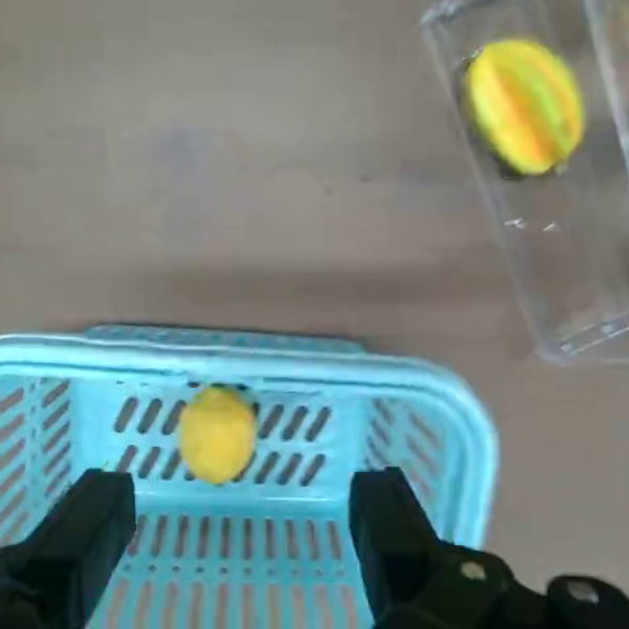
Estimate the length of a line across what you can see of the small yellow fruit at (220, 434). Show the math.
Actual span ≈ 6.5 cm
Endpoints: (177, 434), (256, 434)
Span in the image = 256 − 177 = 79 px
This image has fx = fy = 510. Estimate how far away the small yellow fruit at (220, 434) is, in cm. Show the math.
Depth = focal length × actual span ÷ span in the image = 510 × 6.5 ÷ 79 = 42.0 cm
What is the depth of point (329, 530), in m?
0.46
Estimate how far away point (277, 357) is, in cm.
27.3
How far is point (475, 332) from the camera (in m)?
0.46
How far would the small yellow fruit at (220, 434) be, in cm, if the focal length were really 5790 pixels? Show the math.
Depth = focal length × actual span ÷ span in the image = 5790 × 6.5 ÷ 79 = 476.4 cm
